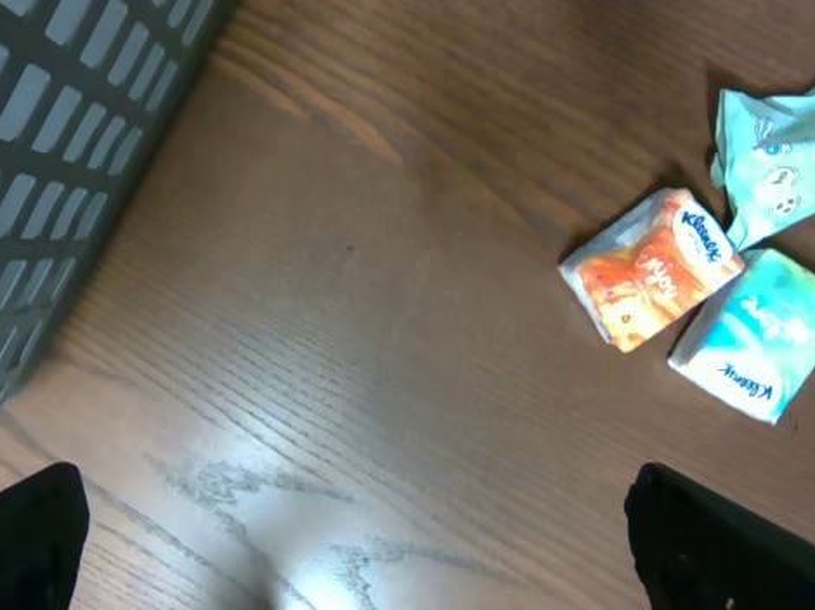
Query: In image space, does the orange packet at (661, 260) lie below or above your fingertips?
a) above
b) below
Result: a
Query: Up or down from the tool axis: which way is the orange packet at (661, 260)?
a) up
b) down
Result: b
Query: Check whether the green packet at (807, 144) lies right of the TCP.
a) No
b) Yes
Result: b
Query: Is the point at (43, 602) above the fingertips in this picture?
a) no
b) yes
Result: a
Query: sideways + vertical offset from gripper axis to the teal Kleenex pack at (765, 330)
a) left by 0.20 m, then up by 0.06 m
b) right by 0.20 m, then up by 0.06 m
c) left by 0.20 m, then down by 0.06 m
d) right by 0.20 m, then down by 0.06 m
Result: d
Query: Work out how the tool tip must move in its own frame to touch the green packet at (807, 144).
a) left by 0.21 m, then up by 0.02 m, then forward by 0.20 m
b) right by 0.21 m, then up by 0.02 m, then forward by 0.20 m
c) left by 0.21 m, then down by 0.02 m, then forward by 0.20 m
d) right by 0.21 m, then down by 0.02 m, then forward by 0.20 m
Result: b
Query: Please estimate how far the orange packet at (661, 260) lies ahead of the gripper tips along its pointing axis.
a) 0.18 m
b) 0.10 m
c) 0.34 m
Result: a
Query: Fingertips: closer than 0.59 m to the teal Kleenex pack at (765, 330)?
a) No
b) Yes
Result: b
